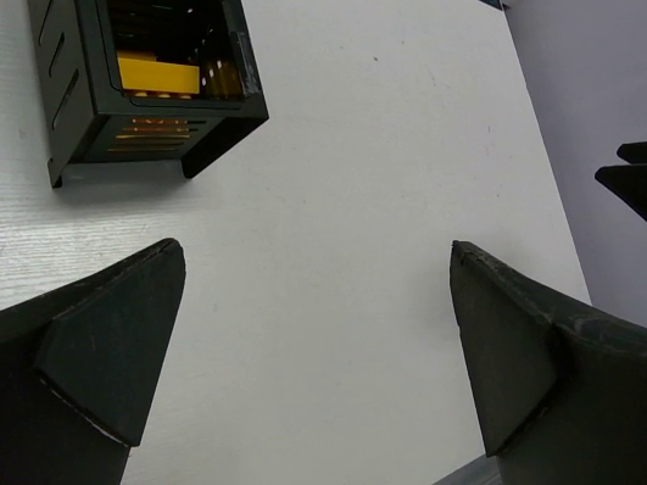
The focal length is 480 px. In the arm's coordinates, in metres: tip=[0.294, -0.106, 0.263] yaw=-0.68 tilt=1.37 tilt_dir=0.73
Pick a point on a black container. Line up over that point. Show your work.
Black container: pixel (104, 0)
Going straight down, the gripper lands at: (100, 338)
Offset right in the picture ≈ -0.064 m
Offset up in the picture ≈ 0.159 m
Picture right, in the arm's axes = (cos(yaw), sin(yaw)) = (cos(-0.68), sin(-0.68)) = (0.778, -0.629)
Picture up, in the arm's axes = (-sin(yaw), cos(yaw)) = (0.629, 0.778)
Move = offset right · picture right + offset up · picture up = -0.064 · (0.778, -0.629) + 0.159 · (0.629, 0.778) = (0.050, 0.164) m
Target = tip + move = (0.294, -0.106) + (0.050, 0.164) = (0.344, 0.058) m
Length of the move = √(0.050² + 0.164²) = 0.171 m
Lined up before moving (within 0.02 m)? 0.171 ≥ 0.02, so no
